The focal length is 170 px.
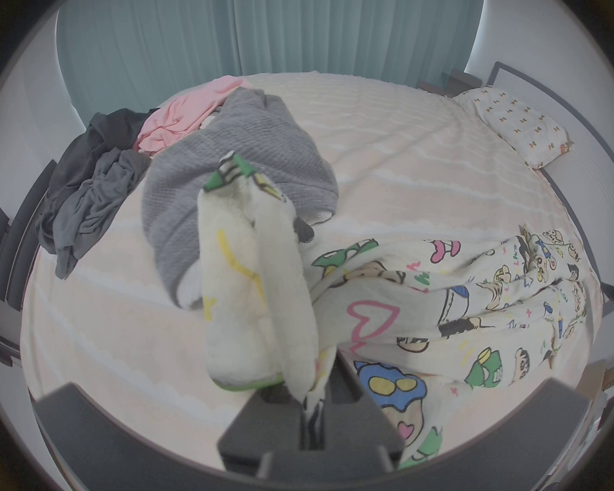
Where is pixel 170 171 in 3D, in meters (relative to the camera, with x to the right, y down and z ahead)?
(-0.084, -0.045, 0.085)

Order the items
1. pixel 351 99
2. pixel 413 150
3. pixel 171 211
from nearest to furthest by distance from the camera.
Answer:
pixel 171 211
pixel 413 150
pixel 351 99

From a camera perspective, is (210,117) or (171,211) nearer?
(171,211)

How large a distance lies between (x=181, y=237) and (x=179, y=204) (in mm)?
20

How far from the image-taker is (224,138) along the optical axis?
0.097m

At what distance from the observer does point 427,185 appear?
0.191m

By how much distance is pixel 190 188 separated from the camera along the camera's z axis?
0.087 meters

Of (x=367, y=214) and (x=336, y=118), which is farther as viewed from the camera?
(x=336, y=118)

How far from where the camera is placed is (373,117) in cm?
30.6

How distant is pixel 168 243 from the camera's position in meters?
0.078

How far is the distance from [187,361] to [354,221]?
0.181 m

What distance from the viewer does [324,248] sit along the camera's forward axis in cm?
14.3

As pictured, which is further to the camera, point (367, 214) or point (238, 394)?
point (367, 214)

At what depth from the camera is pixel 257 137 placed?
11.1cm

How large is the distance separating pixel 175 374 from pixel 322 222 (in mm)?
174

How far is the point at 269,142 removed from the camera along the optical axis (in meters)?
0.116

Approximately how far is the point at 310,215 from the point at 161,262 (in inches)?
4.19

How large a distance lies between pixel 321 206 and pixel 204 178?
86mm

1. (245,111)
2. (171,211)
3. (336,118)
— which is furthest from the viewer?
(336,118)

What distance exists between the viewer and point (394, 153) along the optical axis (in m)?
0.225

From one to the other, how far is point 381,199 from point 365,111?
0.302 m

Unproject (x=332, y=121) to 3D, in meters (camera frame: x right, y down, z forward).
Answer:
(0.046, -0.232, 0.280)

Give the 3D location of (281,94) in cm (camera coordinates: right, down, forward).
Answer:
(-7.2, -42.6, 39.3)
